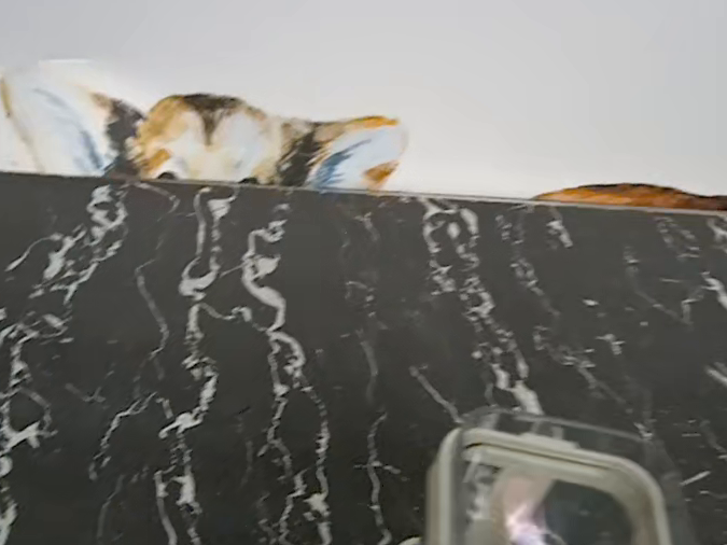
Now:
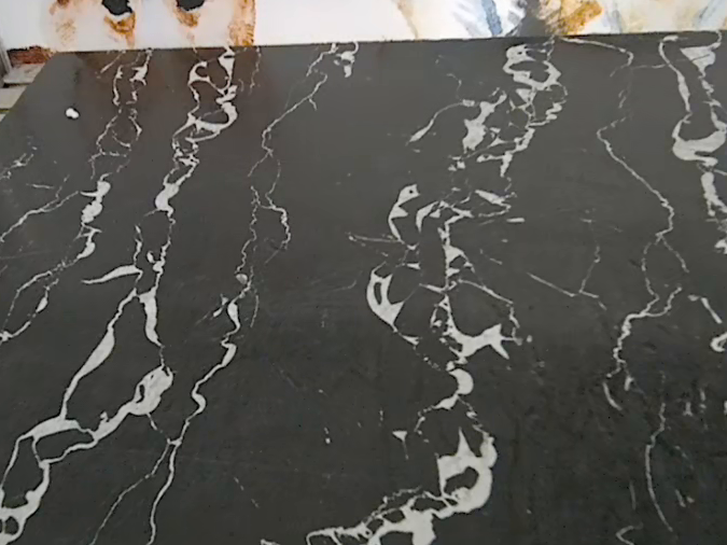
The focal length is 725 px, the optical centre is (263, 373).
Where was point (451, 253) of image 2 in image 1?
[17, 367]
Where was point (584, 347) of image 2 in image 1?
[86, 437]
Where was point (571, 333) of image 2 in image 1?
[81, 427]
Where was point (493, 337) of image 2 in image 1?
[31, 432]
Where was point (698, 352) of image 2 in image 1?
[151, 439]
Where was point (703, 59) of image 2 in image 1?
[220, 211]
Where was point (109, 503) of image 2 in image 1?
out of view
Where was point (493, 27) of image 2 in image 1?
[95, 162]
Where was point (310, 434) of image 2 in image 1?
out of view
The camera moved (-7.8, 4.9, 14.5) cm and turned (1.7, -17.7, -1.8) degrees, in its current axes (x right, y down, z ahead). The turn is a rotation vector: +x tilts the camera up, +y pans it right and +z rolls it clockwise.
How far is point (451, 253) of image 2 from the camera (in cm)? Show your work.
Same point in image 1: (17, 367)
Lens distortion: small, but non-square pixels can throw off triangulation
Depth by eye ≈ 27.0 cm
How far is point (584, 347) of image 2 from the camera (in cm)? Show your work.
Same point in image 1: (86, 437)
Lens distortion: small
Without the rotation = (86, 437) rotated by (-1.7, 17.7, 1.8) degrees = (311, 455)
Shift in x = 311 − 584 = -273 px
Pixels from centre = 311 − 263 = 48 px
Depth = (focal length × move right − pixels from centre × move ahead) ÷ shift = (725 × (-7.8) − 48 × 14.5) ÷ (-273) = (-5655 − 696) ÷ (-273) = -6351 ÷ (-273) = 23.3 cm
